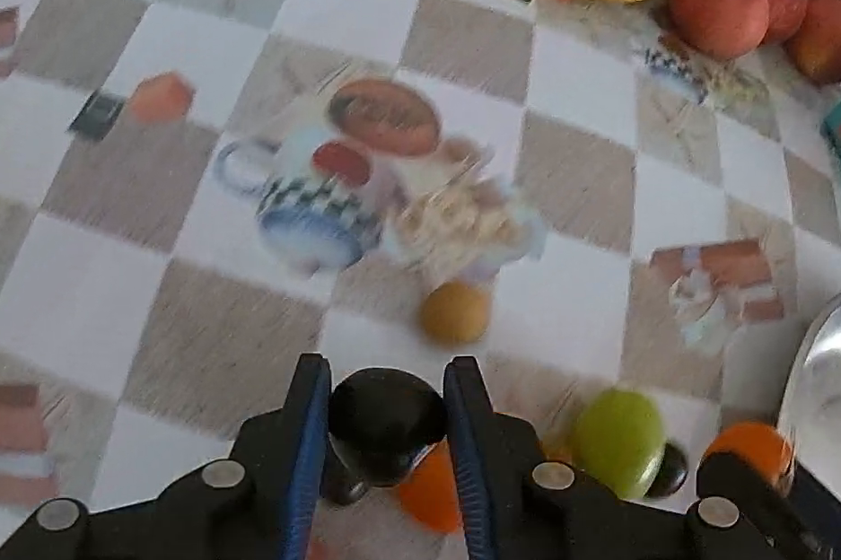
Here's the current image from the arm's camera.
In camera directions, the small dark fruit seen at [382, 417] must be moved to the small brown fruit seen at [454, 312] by 2.7cm to the right, 0.8cm up and 9.2cm forward.
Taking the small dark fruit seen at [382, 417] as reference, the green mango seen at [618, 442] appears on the right side in the photo.
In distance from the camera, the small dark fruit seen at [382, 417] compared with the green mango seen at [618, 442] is closer.
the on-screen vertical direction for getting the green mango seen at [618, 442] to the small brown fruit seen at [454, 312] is up
